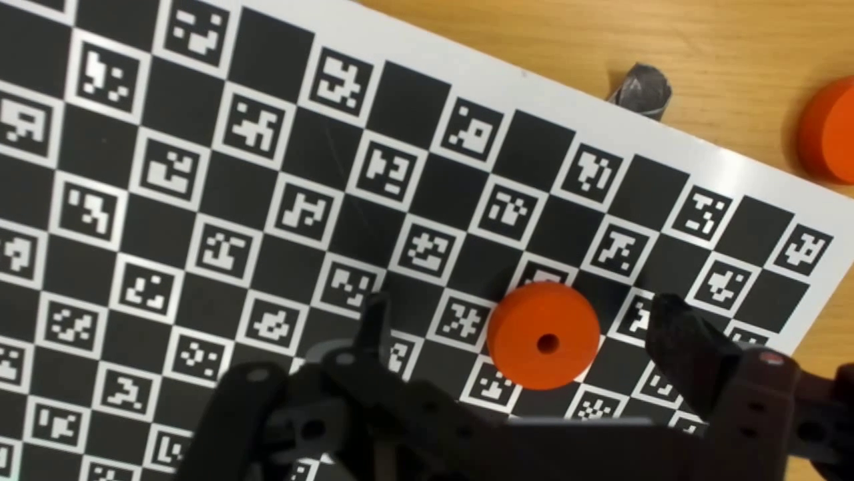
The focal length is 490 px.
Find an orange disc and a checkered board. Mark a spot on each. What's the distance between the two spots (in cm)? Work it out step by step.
Orange disc: at (526, 331), depth: about 15.6 cm
Checkered board: at (373, 174), depth: about 14.8 cm
Difference in the image plane: about 6.8 cm
Depth difference = 15.6 - 14.8 = 0.8 cm
Straight-line distance = sqrt(difference in the image plane^2 + depth difference^2) = sqrt(6.8^2 + 0.8^2) = 6.8 cm
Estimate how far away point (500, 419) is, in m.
0.180
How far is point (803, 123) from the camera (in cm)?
17.0
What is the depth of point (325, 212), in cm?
15.0
